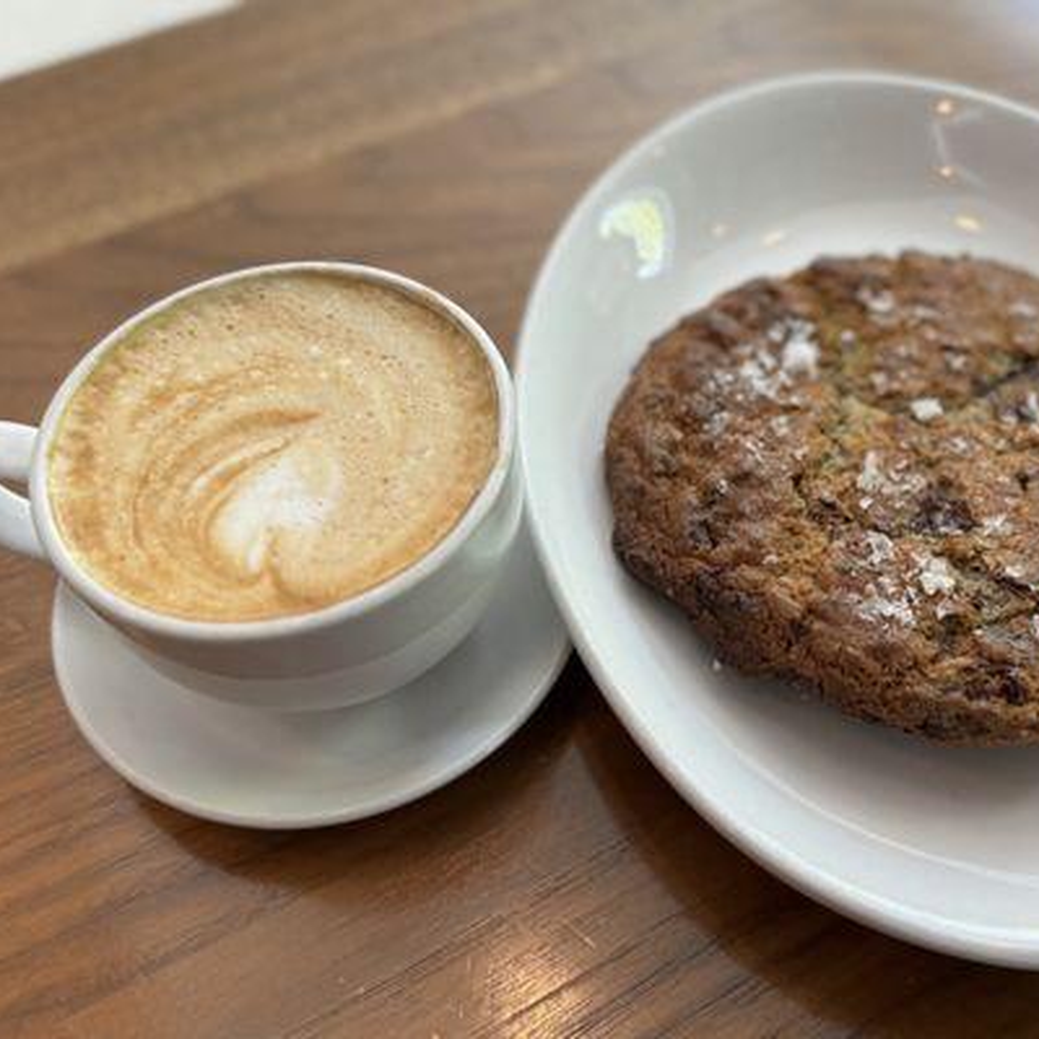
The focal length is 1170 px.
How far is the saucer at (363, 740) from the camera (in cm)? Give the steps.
Edges: (64, 705), (571, 647)
True size ≈ 10.5 cm
Apparent size = √((571 - 64)² + (705 - 647)²) = 510 px
Distance = focal length · true size / apparent size = 1170 · 10.5 / 510 = 24.1 cm
